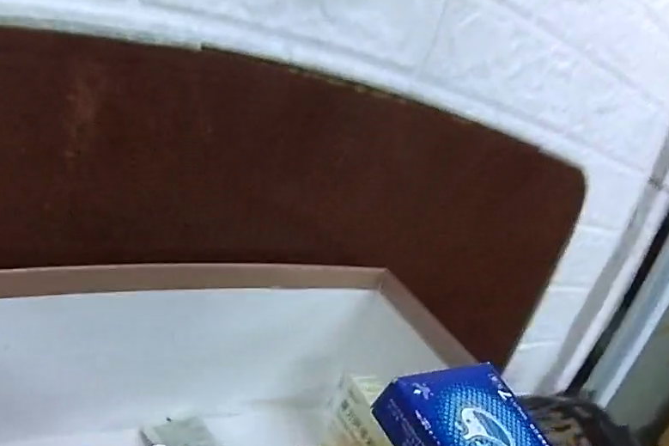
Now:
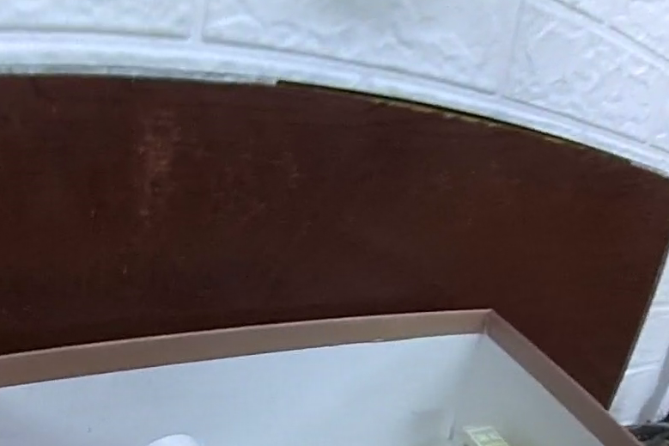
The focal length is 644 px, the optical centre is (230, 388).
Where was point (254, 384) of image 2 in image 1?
[157, 318]
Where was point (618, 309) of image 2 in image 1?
[516, 283]
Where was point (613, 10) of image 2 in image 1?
[543, 7]
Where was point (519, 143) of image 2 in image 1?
[427, 119]
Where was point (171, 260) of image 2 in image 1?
[90, 199]
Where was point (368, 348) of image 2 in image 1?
[265, 294]
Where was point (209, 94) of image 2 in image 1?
[139, 52]
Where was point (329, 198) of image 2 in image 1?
[240, 155]
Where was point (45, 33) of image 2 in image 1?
out of view
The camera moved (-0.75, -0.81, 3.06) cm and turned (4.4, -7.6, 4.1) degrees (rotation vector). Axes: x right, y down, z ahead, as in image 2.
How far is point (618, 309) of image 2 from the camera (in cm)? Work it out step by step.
Match in image 1: (516, 283)
Lens distortion: too large to triangulate
Depth ≈ 43.1 cm
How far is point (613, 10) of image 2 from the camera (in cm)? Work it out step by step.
Match in image 1: (543, 7)
Lens distortion: too large to triangulate
Depth ≈ 33.6 cm
